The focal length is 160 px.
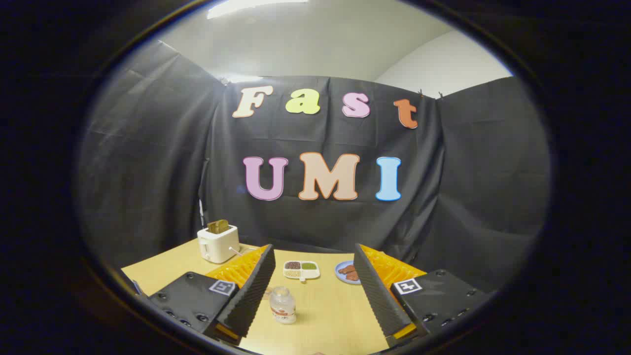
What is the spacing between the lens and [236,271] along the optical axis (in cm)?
8.4

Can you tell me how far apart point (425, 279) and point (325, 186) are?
33.80 inches

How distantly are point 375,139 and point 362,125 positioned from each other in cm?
12.8

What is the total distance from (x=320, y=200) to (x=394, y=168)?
1.613 ft

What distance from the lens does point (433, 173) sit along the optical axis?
0.838m

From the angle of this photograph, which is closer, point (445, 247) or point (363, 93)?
point (445, 247)

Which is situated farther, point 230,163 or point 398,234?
point 230,163

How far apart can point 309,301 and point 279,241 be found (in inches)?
23.65

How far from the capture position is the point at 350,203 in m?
0.904

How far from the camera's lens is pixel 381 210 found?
884 millimetres

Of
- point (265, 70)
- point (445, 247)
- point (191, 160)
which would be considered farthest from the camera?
point (265, 70)

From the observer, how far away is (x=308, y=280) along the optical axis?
51.3cm

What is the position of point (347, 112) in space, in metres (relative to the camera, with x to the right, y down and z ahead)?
(0.182, -0.529, 0.945)

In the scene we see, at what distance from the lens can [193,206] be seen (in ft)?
2.917

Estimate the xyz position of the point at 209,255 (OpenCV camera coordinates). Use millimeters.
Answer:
(-480, 356, 515)

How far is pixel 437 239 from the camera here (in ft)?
2.364

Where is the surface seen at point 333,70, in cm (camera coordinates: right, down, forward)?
(11.0, -106.5, 101.2)

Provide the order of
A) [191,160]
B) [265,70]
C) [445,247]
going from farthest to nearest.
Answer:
[265,70], [191,160], [445,247]

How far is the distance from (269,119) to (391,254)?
1.281 metres

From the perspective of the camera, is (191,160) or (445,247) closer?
(445,247)

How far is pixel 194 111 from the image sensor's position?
2.600 feet

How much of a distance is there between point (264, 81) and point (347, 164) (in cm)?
102.8

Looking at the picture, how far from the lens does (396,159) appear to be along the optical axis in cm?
88.8
